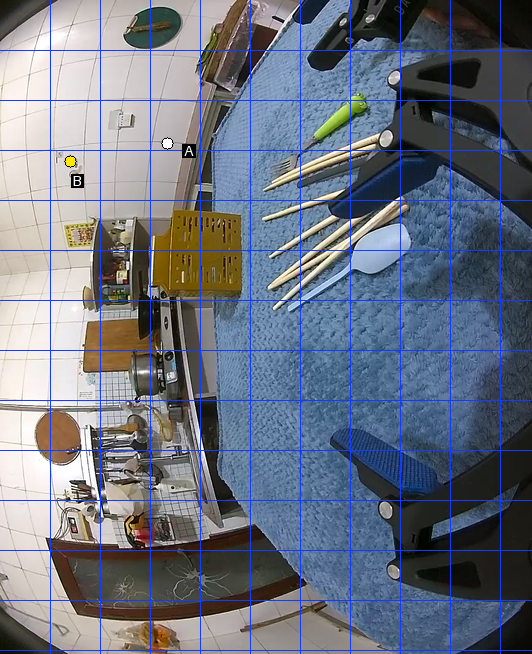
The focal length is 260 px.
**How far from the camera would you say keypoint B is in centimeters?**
110.1 cm.

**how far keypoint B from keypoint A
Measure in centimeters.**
72.6 cm.

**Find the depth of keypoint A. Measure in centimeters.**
131.4 cm.

